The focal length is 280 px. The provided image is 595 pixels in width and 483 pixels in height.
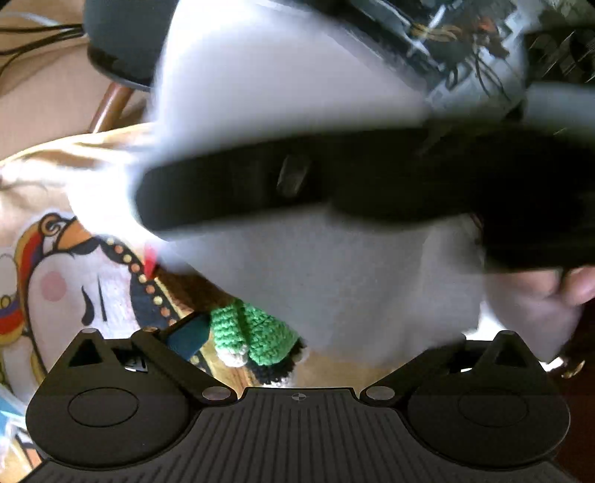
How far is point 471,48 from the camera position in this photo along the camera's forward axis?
243 mm

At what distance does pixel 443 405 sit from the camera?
0.166ft

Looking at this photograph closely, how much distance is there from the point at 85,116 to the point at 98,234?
0.132 m

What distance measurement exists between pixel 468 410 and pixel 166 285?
16.8cm

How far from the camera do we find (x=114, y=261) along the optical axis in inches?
5.87

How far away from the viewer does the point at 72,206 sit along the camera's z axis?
14.5cm

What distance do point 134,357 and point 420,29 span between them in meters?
0.395

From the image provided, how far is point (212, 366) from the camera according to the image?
0.498 feet

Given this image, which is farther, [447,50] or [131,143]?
[447,50]

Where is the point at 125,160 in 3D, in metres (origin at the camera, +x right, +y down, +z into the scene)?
(-0.135, -0.066, 0.181)

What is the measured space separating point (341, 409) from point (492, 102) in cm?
43.3

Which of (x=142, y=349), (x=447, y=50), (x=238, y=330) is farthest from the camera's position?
(x=447, y=50)

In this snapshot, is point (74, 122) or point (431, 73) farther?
point (431, 73)

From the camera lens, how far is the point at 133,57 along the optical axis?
0.138 metres

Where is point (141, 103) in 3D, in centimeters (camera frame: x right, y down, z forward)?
(-15.3, -13.9, 21.6)

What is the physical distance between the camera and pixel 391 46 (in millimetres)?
301

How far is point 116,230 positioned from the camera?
15.8 centimetres
